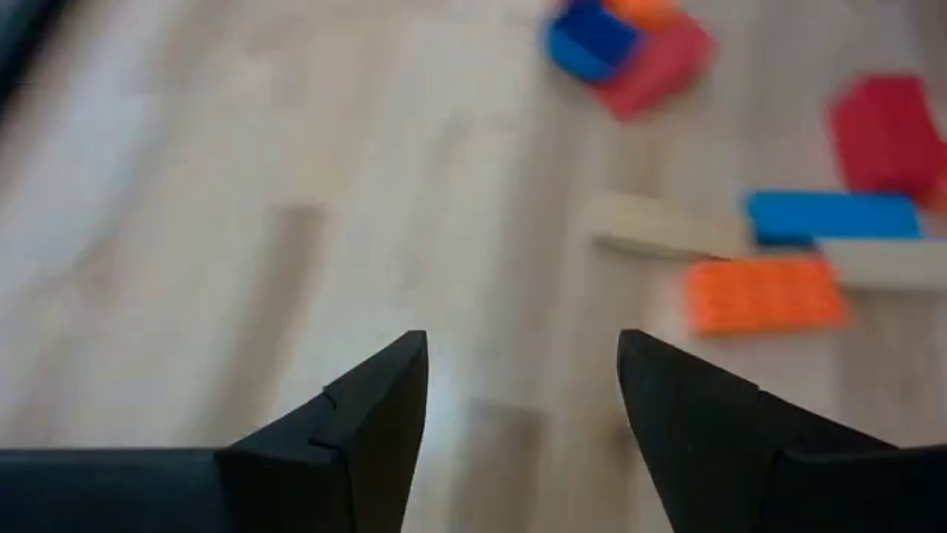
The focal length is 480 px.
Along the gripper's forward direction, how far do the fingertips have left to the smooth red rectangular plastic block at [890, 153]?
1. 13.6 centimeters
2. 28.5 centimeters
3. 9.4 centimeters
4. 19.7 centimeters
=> 1
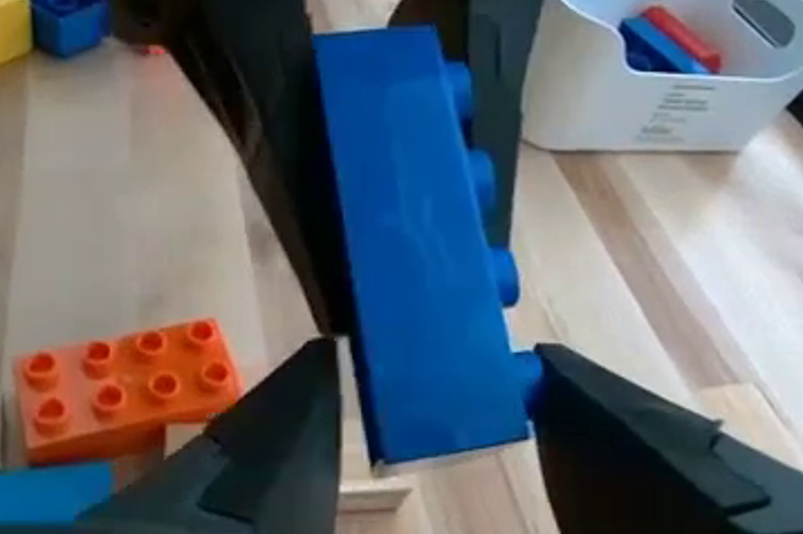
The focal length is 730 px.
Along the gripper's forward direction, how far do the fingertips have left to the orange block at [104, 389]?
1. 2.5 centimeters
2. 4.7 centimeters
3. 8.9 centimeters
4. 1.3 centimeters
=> 3
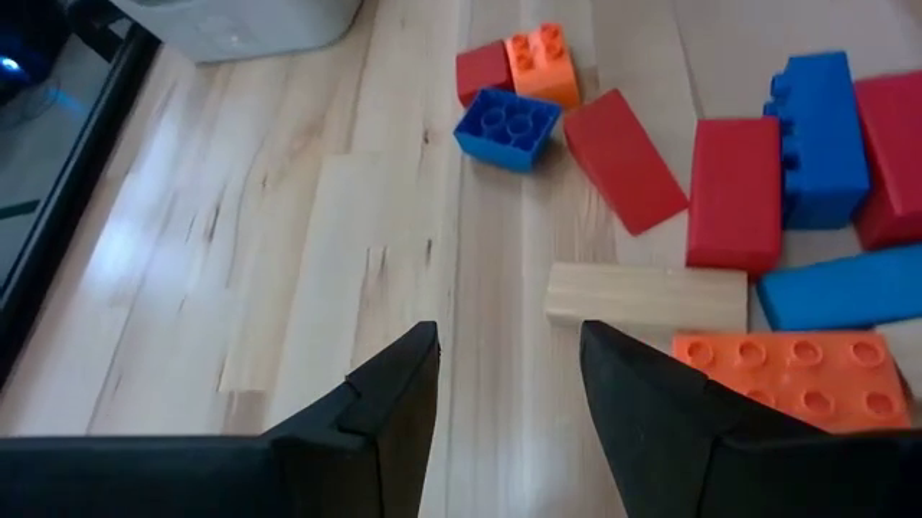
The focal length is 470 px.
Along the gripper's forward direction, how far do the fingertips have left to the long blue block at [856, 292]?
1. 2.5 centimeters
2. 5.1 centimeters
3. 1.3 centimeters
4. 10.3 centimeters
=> 2
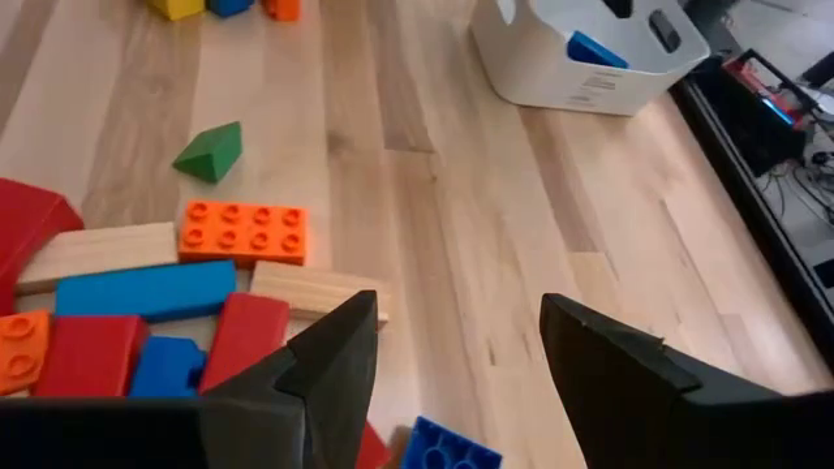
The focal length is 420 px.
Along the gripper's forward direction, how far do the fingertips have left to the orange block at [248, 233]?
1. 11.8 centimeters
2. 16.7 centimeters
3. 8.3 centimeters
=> 1
